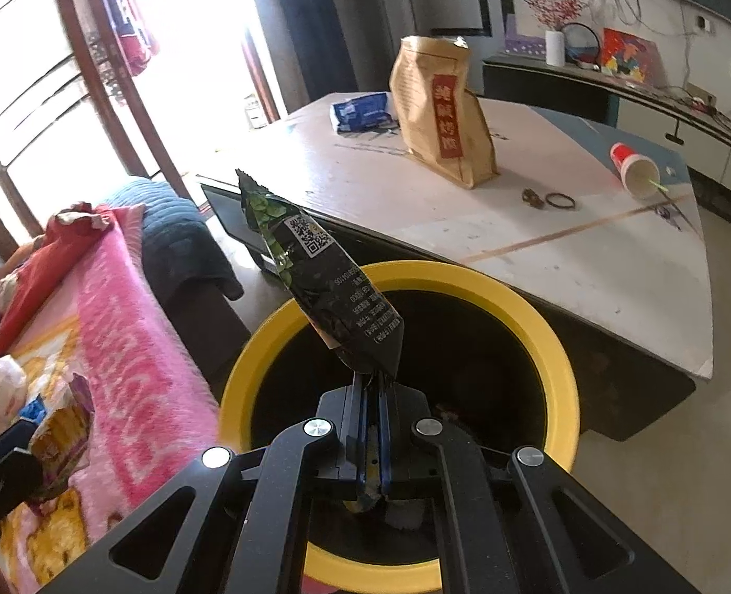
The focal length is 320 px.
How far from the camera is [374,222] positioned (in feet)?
1.62

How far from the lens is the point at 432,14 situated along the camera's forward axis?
1458 mm

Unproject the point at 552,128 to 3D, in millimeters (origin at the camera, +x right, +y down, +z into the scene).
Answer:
(456, -408, 612)

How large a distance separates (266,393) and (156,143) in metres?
1.68

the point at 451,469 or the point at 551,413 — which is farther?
the point at 551,413

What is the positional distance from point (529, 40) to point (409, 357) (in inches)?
75.78

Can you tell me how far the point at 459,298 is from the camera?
27.7cm

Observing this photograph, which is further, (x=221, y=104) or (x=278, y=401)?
(x=221, y=104)

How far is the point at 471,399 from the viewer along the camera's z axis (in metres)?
0.35

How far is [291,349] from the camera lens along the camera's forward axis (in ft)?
0.96

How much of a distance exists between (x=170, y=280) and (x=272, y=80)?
1.40 meters

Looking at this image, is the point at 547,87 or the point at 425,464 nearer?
the point at 425,464

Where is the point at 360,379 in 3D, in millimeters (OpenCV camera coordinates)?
(-2, 26, 101)

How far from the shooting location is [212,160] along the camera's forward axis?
37.77 inches

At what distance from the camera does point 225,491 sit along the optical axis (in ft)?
0.19

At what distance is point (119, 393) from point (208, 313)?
573 millimetres

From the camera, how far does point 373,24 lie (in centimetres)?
143.3

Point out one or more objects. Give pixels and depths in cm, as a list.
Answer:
- dark green packet (326, 281): 8.8 cm
